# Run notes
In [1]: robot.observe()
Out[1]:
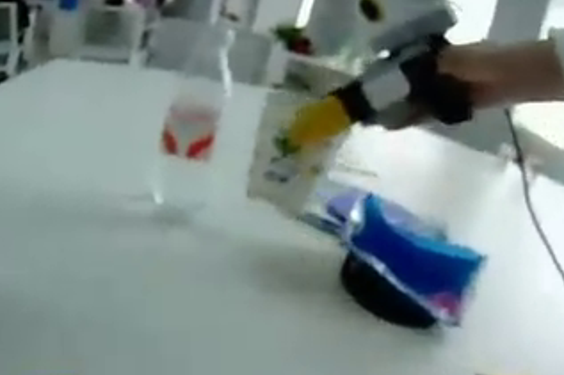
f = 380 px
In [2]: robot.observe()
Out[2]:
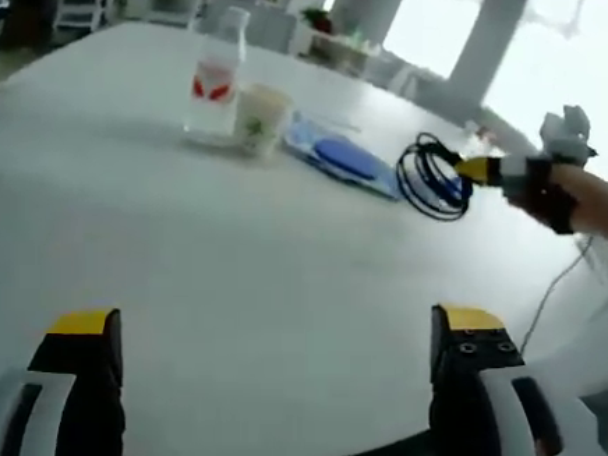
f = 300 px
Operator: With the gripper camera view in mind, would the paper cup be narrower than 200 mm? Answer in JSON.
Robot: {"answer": true}
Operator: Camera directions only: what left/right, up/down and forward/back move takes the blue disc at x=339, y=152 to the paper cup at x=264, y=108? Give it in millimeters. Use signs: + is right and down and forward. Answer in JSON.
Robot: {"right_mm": -117, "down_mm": -41, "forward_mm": -107}
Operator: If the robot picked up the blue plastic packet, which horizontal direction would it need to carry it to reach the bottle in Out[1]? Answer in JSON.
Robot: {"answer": "left"}
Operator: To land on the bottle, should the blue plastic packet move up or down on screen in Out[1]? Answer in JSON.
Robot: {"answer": "up"}
